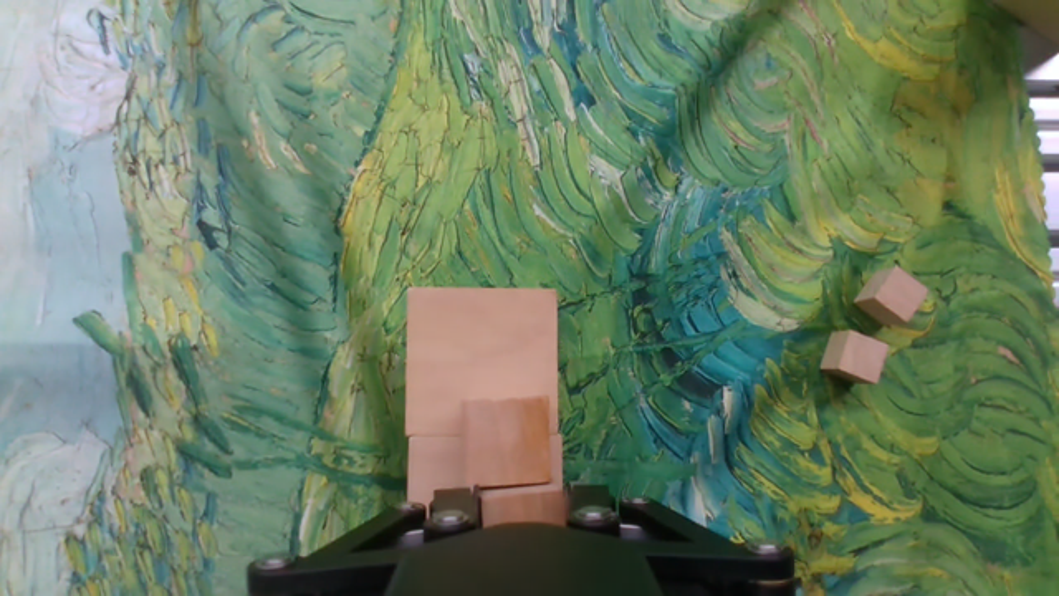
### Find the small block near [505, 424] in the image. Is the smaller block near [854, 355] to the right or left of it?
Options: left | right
right

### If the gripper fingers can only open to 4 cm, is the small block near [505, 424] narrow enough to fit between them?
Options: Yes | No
Yes

